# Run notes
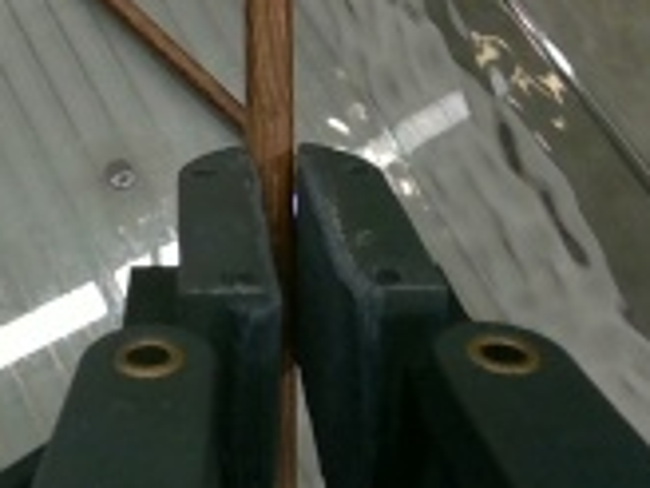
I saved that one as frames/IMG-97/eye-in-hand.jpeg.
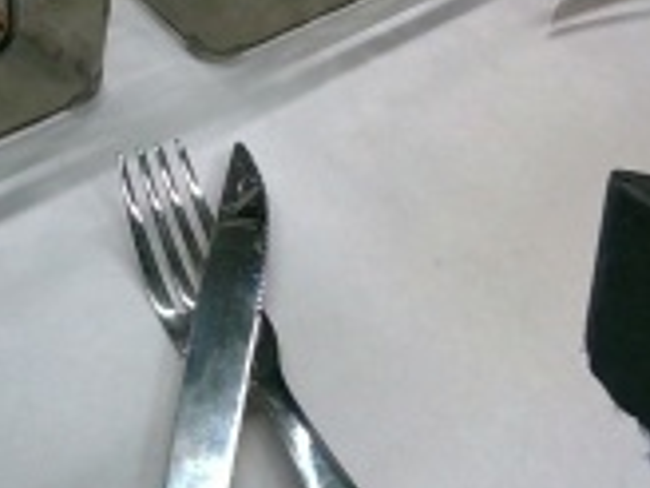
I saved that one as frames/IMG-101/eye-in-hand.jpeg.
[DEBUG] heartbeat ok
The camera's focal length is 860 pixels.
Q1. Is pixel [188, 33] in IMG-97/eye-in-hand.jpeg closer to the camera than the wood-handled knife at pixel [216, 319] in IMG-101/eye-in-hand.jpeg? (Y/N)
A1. N

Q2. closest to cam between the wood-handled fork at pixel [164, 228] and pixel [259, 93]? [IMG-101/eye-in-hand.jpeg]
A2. wood-handled fork at pixel [164, 228]

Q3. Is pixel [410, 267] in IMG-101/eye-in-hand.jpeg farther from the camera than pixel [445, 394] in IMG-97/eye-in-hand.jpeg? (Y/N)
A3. Y

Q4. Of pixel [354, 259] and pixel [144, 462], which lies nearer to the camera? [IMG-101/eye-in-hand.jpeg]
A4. pixel [144, 462]

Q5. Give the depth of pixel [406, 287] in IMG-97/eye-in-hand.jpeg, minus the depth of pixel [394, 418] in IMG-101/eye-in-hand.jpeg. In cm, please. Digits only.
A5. -13.0

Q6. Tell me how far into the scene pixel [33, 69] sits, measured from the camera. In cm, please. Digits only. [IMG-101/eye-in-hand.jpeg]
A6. 21.2

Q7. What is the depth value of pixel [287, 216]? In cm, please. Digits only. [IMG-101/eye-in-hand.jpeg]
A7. 23.5

